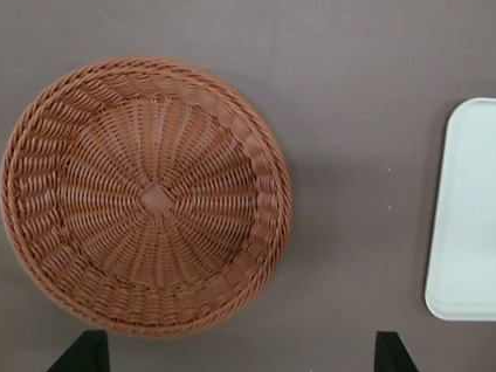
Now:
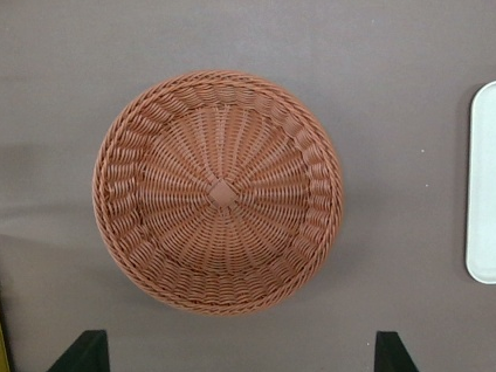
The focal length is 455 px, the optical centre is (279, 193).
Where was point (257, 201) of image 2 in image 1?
[196, 211]
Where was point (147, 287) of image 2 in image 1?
[61, 300]
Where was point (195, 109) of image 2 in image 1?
[131, 99]
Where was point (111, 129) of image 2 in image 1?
[24, 116]
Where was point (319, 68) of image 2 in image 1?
[279, 65]
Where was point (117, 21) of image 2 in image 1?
out of view
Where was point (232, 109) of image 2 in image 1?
[173, 103]
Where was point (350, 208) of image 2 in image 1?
[302, 226]
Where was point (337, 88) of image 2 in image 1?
[297, 89]
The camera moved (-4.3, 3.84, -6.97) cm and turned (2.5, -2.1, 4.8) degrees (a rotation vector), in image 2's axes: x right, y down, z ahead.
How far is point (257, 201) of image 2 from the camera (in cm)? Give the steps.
In image 1: (196, 211)
Lens distortion: small
Corrected for the turn = (196, 211) rotated by (-2.5, 2.1, -4.8) degrees = (216, 237)
Disparity in x = 216 - 257 = -41 px
Pixels from centre = 216 - 279 = -63 px
Depth = (focal length · move right - pixels from centre · move ahead) / disparity = (455 · (-4.3) - (-63) · (-6.97)) / (-41) = (-1956.5 - 439.11) / (-41) = -2395.61 / (-41) = 58.4 cm
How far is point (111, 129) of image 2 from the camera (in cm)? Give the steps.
In image 1: (24, 116)
Lens distortion: small
Corrected for the turn = (24, 116) rotated by (-2.5, 2.1, -4.8) degrees = (42, 158)
Disparity in x = 42 - 111 = -69 px
Pixels from centre = 42 - 279 = -237 px
Depth = (focal length · move right - pixels from centre · move ahead) / disparity = (455 · (-4.3) - (-237) · (-6.97)) / (-69) = (-1956.5 - 1651.89) / (-69) = -3608.39 / (-69) = 52.3 cm
